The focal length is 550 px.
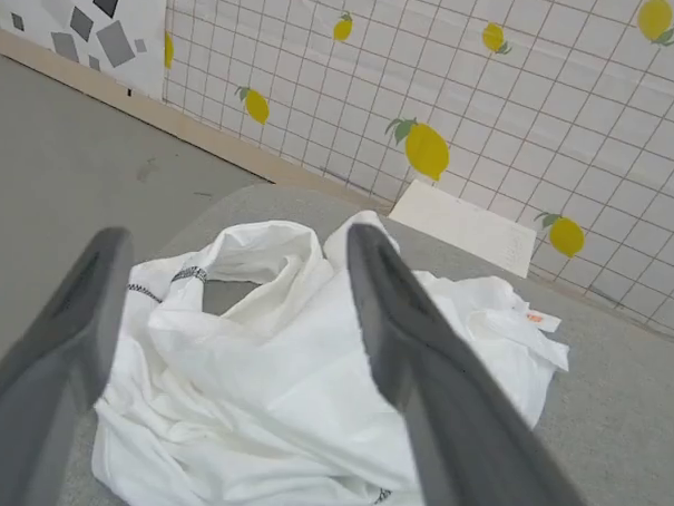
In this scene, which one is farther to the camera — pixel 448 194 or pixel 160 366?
pixel 448 194

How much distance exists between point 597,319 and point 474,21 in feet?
1.78

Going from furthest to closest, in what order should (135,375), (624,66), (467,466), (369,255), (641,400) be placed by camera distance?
(624,66) → (641,400) → (135,375) → (369,255) → (467,466)

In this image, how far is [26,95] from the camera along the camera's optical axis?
3.882ft

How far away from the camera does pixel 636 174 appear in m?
0.89

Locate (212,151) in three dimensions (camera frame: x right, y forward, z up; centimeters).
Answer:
(-27.0, 115.8, 22.6)

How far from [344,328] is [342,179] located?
2.727 feet

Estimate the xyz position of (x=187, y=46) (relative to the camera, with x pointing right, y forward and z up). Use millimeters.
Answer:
(-297, 1041, 423)

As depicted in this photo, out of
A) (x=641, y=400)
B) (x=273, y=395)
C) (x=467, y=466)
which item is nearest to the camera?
(x=467, y=466)

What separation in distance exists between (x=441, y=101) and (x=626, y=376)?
599 mm

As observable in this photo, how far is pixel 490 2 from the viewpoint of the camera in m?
0.83

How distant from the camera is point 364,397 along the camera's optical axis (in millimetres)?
262

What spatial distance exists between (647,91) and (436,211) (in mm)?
333

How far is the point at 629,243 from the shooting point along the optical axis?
95.0cm

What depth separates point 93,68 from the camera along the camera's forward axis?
1165 millimetres

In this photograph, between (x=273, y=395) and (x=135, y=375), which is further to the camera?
(x=135, y=375)

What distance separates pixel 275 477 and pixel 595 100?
786mm

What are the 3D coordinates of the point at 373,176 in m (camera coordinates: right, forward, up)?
(0.067, 1.050, 0.146)

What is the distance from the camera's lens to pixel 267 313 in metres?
0.28

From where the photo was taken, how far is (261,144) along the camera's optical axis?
1.10 meters

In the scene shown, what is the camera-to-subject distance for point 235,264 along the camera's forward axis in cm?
39.3

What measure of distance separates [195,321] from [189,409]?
4.4 centimetres
